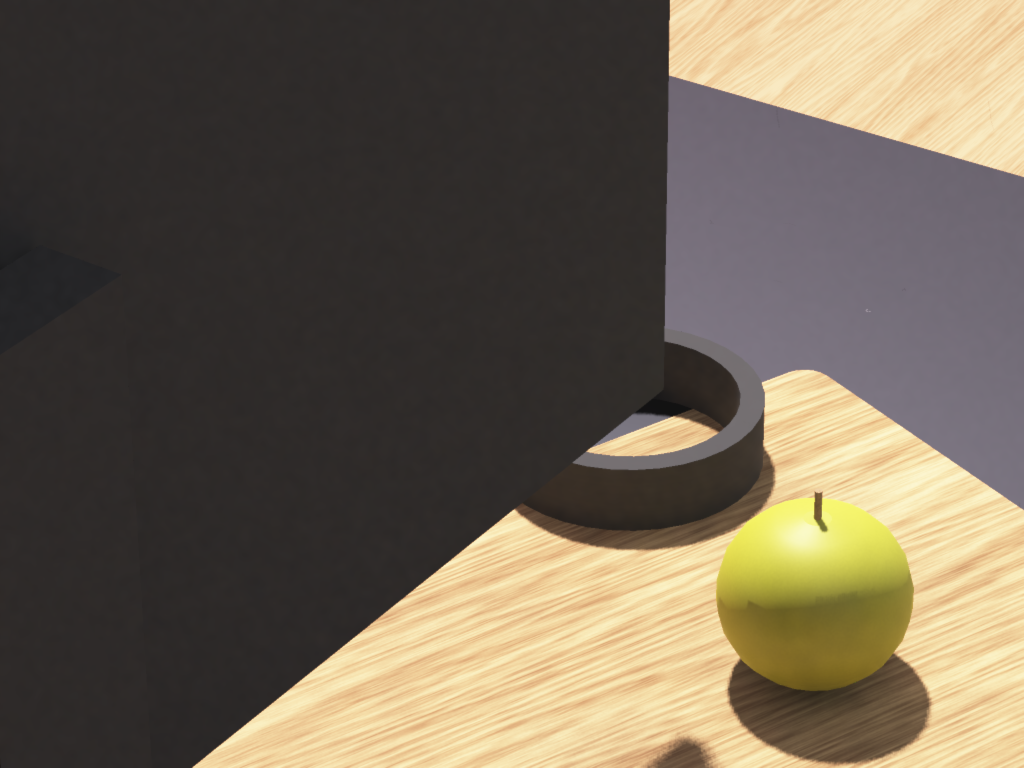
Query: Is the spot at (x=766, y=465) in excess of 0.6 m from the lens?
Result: yep
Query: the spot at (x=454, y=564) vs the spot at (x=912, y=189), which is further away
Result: the spot at (x=912, y=189)
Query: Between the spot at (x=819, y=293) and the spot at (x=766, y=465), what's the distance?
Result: about 0.12 m
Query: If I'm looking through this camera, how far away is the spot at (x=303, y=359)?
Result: about 1.13 m
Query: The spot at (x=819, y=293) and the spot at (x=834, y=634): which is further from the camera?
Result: the spot at (x=819, y=293)
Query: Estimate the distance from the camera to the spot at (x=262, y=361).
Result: about 1.11 m
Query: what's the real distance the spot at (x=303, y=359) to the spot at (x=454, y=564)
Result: about 0.28 m
